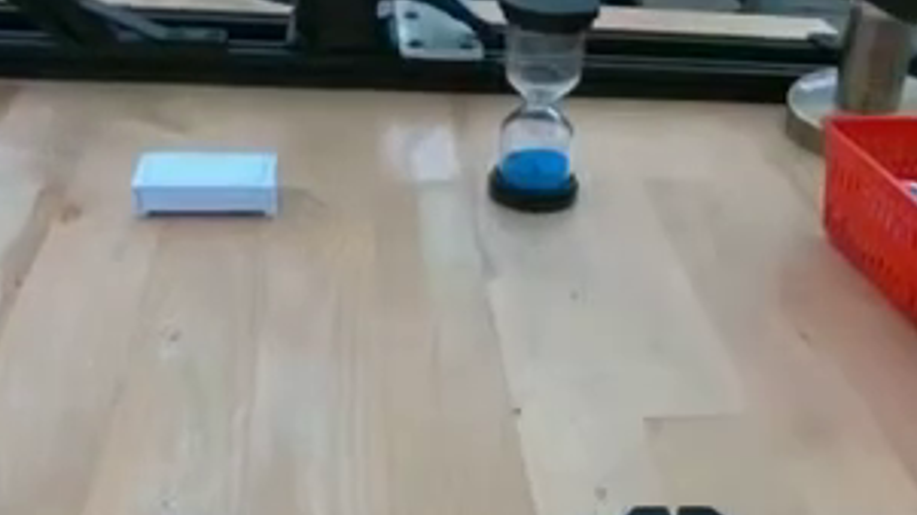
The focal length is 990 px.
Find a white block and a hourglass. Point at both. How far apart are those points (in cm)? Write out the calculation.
White block: at (187, 184), depth ≈ 44.2 cm
Hourglass: at (546, 7), depth ≈ 44.1 cm
Difference in the image plane ≈ 18.0 cm
Depth difference = 44.2 − 44.1 = 0.1 cm
Straight-line distance = √(difference in the image plane² + depth difference²) = √(18.0² + 0.1²) = 18.0 cm
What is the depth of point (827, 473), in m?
0.357
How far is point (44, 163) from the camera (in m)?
0.475
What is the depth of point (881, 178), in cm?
45.1
